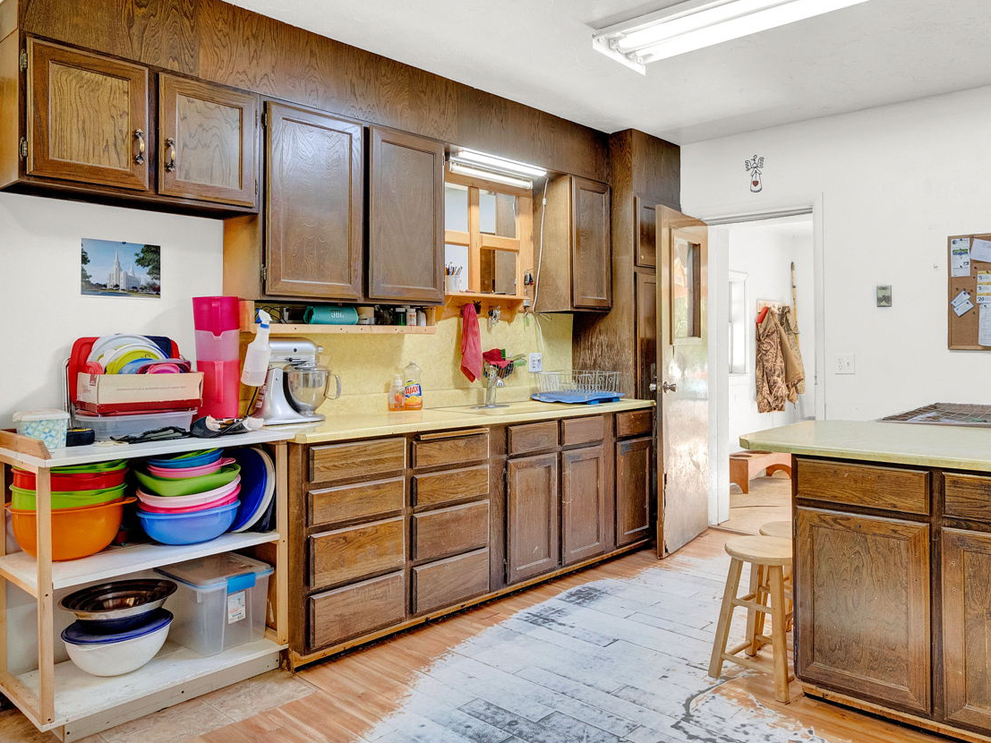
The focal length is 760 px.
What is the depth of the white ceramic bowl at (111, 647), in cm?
265.0
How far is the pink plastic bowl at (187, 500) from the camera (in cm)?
277.0
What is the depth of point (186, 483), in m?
2.75
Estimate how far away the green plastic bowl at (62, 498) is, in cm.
256.1
